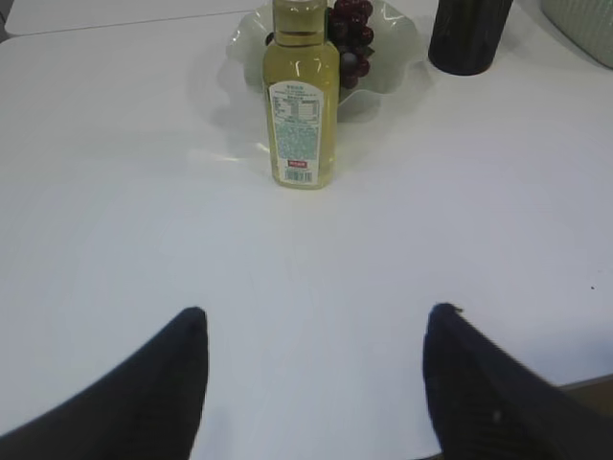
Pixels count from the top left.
Q: What side-to-side motion aligns the claw with the bottle near x=303, y=101? Reply in plain English.
A: Measured sideways from the fingers, the position of the bottle near x=303, y=101 is 7 mm to the left.
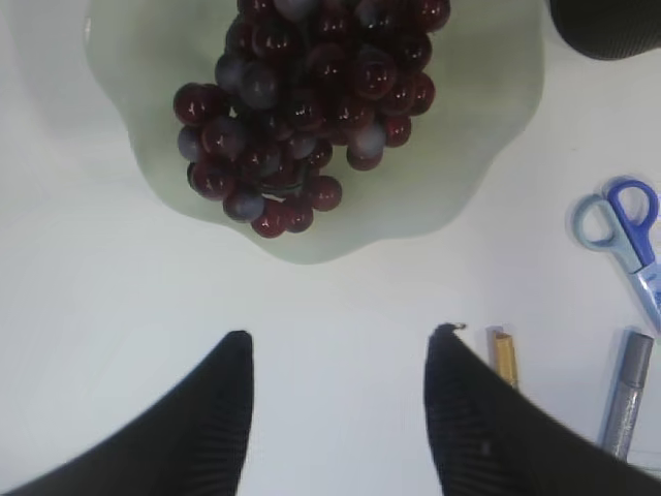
Q: What side-to-side motion aligns the claw with the pale green plate near x=465, y=156? Reply in plain English.
A: Measured sideways from the fingers, the position of the pale green plate near x=465, y=156 is 67 mm to the right.
